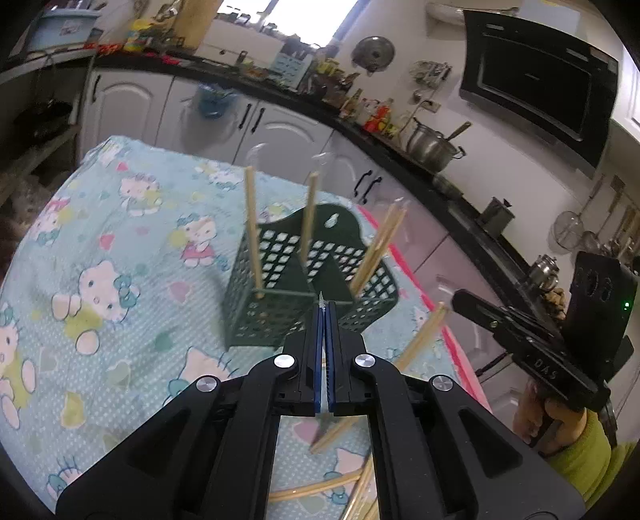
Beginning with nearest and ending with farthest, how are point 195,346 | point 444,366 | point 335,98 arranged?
point 195,346
point 444,366
point 335,98

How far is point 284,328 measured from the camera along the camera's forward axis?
245 millimetres

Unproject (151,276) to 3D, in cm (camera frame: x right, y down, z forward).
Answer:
(-20.2, 2.6, 24.7)

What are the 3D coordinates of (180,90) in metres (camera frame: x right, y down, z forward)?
(-0.579, -0.682, 0.732)

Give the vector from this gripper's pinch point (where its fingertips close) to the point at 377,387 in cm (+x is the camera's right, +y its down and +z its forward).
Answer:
(1.7, 0.4, -6.8)

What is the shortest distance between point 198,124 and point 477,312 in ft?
3.78

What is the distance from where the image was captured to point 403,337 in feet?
1.29

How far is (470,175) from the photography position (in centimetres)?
106.7

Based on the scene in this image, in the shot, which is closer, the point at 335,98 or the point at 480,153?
the point at 480,153

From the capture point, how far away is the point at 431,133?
2.963 ft

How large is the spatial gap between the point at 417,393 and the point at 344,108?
66.79 inches

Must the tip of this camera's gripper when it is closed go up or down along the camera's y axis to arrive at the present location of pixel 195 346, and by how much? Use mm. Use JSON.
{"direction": "down", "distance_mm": 61}

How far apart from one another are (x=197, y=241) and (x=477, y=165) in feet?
4.26

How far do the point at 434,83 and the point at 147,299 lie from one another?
5.977 ft

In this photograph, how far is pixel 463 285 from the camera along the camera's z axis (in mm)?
567

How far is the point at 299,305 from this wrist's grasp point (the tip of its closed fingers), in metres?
0.09

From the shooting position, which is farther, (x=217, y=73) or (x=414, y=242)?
(x=217, y=73)

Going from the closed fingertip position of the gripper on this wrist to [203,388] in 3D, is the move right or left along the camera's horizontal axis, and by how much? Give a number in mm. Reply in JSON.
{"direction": "left", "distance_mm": 35}

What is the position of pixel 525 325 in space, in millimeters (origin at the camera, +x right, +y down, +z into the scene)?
(173, 59, 146)

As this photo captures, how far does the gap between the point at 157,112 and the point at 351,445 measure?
1.22m

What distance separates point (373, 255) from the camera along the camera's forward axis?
0.30 meters

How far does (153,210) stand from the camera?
0.32 m

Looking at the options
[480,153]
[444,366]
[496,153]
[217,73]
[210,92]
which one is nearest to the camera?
[444,366]

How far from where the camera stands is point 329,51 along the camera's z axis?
1235 mm

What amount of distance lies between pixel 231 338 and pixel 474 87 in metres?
1.51

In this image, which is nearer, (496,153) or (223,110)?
(223,110)

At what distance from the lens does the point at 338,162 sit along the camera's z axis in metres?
1.09
